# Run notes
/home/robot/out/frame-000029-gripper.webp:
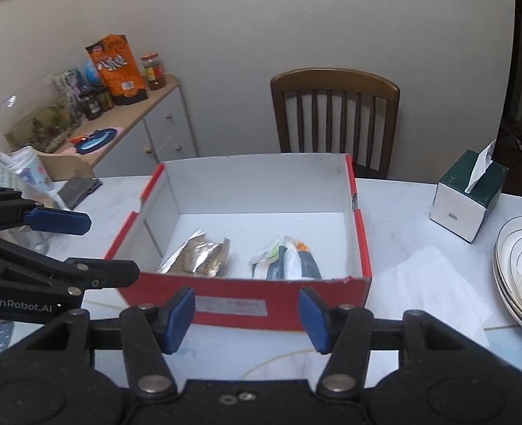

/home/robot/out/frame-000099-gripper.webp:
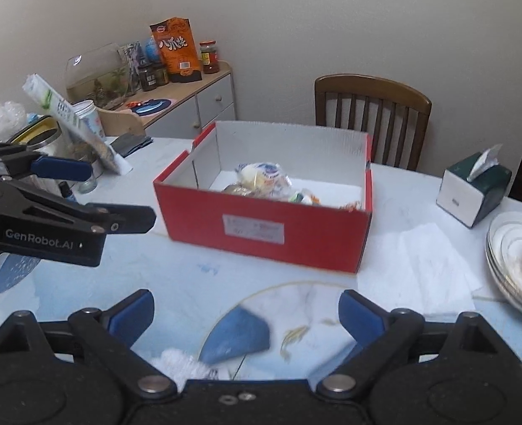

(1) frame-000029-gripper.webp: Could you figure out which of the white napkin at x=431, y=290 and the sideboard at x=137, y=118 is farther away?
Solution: the sideboard
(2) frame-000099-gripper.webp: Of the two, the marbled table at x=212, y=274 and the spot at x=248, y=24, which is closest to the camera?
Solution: Pretty sure it's the marbled table at x=212, y=274.
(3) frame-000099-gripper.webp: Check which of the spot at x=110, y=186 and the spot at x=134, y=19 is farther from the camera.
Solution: That's the spot at x=134, y=19.
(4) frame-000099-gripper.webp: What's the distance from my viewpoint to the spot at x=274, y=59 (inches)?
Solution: Close to 45 inches.
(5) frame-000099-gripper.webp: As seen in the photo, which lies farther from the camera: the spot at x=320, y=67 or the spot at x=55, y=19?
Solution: The spot at x=320, y=67, it's more distant.
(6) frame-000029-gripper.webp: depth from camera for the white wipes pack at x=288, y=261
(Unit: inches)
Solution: It's about 14 inches away.
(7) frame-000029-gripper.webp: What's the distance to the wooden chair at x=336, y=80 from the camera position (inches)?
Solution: It's about 39 inches away.
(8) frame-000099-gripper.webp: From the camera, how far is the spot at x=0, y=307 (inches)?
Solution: 14 inches or so.
